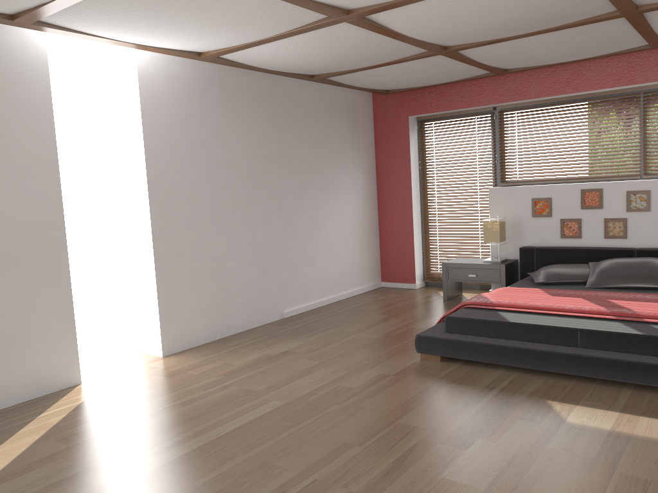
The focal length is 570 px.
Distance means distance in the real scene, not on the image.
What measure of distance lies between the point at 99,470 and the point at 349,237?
4.40m

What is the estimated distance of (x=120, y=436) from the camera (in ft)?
10.3

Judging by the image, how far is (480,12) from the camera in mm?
3556

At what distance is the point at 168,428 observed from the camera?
10.5 feet

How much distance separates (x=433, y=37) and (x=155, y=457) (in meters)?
3.35

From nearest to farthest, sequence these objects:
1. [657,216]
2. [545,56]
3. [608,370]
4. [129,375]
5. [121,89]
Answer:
[608,370]
[129,375]
[121,89]
[545,56]
[657,216]

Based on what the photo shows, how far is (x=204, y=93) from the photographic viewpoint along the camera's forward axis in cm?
496

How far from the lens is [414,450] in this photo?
9.06ft

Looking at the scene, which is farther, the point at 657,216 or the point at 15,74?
the point at 657,216

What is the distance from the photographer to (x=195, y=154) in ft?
16.0

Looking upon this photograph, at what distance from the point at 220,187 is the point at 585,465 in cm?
367

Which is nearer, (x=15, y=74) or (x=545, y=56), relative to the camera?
(x=15, y=74)

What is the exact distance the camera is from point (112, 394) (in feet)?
12.5

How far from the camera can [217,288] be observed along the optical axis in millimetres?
5116

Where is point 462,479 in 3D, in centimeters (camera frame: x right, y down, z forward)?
(58, 101, 247)

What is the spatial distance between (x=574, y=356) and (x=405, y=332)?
5.53 ft

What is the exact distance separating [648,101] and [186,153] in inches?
174

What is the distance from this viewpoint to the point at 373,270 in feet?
23.6

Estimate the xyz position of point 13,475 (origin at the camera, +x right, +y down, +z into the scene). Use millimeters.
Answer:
(-1524, 1105, 2749)

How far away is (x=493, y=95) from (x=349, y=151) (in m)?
1.71

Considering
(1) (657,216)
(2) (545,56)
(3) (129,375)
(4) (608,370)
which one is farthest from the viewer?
(1) (657,216)

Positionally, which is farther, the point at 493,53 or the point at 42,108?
the point at 493,53

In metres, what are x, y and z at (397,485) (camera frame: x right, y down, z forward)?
(0.29, 1.03, 2.45)
